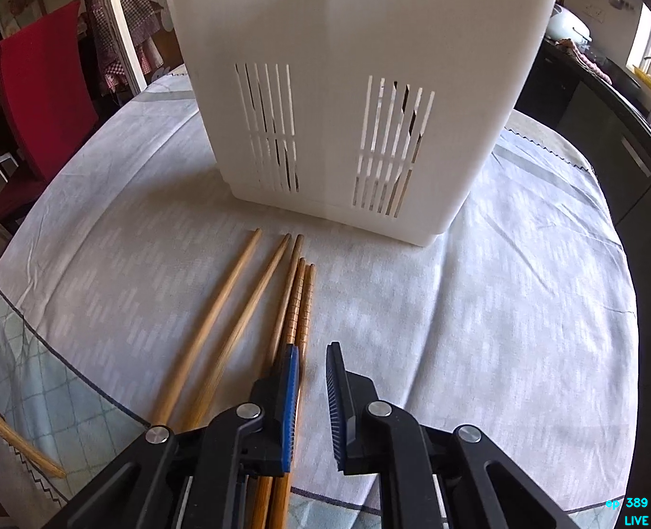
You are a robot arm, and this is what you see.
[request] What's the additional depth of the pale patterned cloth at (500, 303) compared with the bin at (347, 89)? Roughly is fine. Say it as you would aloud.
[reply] Fifty-six millimetres.
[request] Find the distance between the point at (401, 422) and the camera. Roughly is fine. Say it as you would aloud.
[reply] Seventy-two millimetres.
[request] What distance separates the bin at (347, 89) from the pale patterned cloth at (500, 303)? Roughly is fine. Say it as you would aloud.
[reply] One hundred thirty-nine millimetres.
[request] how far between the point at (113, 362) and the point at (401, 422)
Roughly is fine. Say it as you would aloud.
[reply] One hundred forty-nine millimetres.
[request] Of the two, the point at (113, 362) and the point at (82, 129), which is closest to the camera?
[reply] The point at (113, 362).
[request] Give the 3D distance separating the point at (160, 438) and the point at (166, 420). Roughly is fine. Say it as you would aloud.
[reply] Seventy-one millimetres.
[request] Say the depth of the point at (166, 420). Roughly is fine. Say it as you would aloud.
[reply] One hundred twelve millimetres.
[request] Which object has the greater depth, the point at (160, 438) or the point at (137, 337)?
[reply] The point at (137, 337).
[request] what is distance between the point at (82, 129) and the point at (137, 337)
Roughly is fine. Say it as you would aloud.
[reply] One thousand one hundred seventy-seven millimetres.
